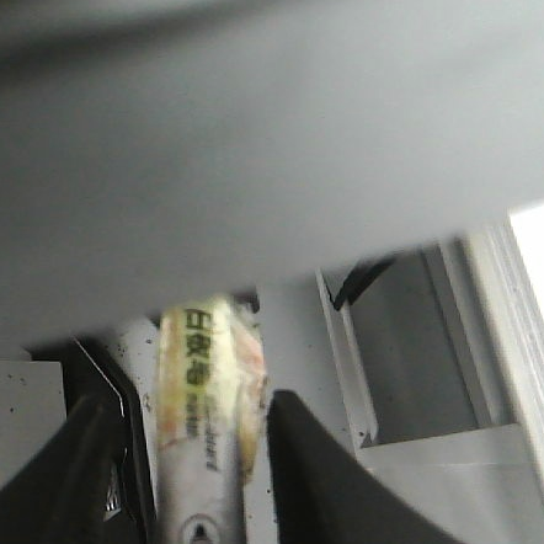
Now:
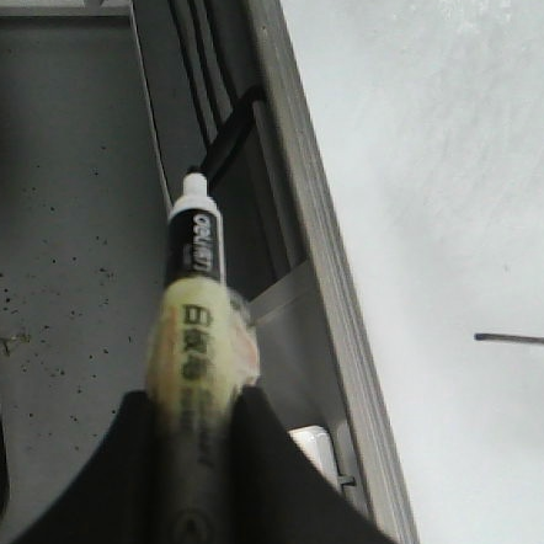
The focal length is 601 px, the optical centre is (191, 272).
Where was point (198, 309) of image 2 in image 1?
moved
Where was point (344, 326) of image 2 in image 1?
out of view
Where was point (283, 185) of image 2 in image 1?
[475, 308]
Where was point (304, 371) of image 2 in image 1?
out of view
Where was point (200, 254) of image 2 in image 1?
moved
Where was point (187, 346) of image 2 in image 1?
moved
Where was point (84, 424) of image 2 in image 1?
hidden
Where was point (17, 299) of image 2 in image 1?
hidden
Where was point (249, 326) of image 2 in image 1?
moved
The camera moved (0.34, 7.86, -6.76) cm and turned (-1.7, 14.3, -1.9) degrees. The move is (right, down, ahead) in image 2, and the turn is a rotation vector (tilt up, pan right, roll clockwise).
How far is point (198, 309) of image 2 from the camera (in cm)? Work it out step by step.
In image 1: it moved, so can't triangulate
Depth ≈ 12.3 cm
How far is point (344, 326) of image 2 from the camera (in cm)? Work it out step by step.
In image 1: out of view, so can't triangulate
Depth ≈ 30.9 cm
